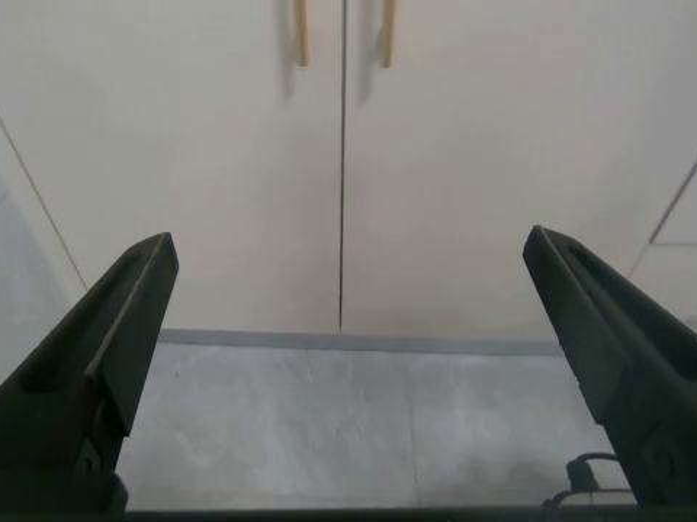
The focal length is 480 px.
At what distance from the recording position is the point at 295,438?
731 millimetres

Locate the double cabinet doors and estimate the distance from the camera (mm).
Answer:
(465, 160), 543 mm

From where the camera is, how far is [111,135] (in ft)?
1.686

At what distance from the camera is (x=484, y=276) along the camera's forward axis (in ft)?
2.196

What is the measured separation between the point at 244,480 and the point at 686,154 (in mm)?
703

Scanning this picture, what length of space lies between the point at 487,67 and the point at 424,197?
0.162m

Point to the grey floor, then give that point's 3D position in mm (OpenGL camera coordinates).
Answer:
[334, 421], at (-26, -259, -757)

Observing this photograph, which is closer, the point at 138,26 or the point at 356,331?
the point at 138,26

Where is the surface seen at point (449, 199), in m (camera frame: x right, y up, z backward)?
(0.119, 0.075, -0.580)

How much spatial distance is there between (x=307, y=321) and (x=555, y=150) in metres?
0.416

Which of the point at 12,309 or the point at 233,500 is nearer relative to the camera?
the point at 12,309

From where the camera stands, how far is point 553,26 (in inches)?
17.61

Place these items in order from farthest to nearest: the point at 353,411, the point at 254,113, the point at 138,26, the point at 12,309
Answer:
the point at 353,411, the point at 12,309, the point at 254,113, the point at 138,26

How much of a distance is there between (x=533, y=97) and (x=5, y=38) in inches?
21.08

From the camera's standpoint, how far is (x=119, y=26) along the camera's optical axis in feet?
1.434

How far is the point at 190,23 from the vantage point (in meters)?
0.437

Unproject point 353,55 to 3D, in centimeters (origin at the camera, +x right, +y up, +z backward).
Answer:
(0.3, 20.1, -46.1)

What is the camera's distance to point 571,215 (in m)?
0.599

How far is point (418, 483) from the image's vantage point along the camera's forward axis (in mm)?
694
